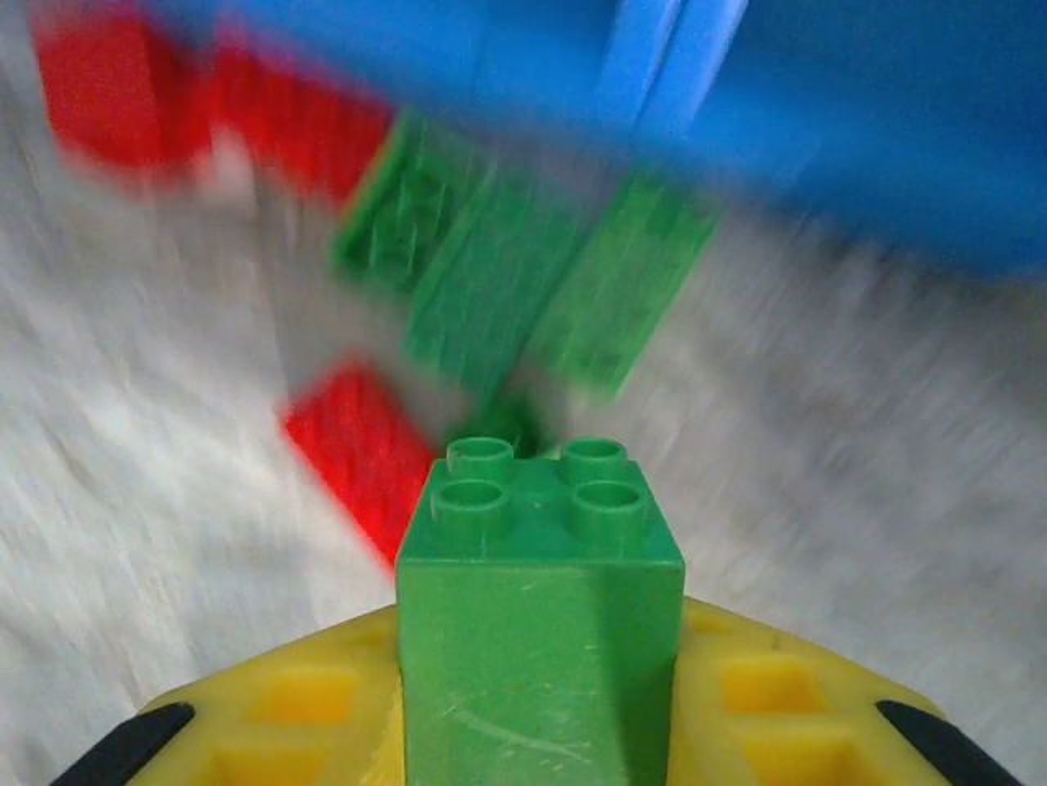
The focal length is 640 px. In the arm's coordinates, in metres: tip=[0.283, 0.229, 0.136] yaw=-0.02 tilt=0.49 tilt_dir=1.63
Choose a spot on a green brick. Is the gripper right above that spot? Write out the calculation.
Green brick: at (540, 631)
Going straight down, the gripper lands at: (532, 635)
Gap right in the picture ≈ 0.002 m
Gap up in the picture ≈ 0.008 m
Picture right, in the arm's axes = (cos(yaw), sin(yaw)) = (cos(-0.02), sin(-0.02)) = (1.000, -0.020)
Picture up, in the arm's axes = (-sin(yaw), cos(yaw)) = (0.020, 1.000)
Move = gap right * picture right + gap up * picture up = 0.002 * (1.000, -0.020) + 0.008 * (0.020, 1.000) = (0.002, 0.008) m
Goal = tip + move = (0.283, 0.229) + (0.002, 0.008) = (0.285, 0.237) m
Distance to move = sqrt(0.002^2 + 0.008^2) = 0.008 m
Lined up (within 0.02 m)? 0.008 < 0.02, so yes
